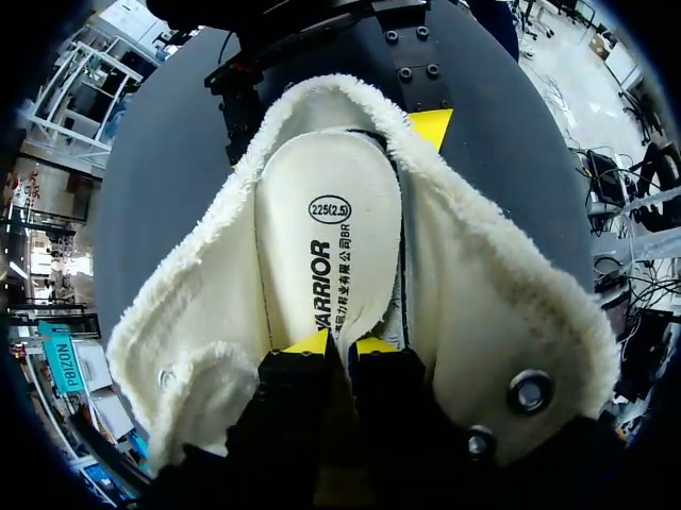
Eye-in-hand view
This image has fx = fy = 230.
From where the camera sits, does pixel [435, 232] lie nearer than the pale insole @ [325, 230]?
Yep.

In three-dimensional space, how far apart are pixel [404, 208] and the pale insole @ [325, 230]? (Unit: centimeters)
The pale insole @ [325, 230] lies at a distance from pixel [404, 208] of about 3.1 centimeters.

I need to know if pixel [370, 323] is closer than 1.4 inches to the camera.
Nope.

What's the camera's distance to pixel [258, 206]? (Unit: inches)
Pixel [258, 206] appears at a camera distance of 3.4 inches.

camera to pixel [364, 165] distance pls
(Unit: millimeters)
Pixel [364, 165] appears at a camera distance of 79 millimeters.

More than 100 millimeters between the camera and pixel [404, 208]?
Nope.

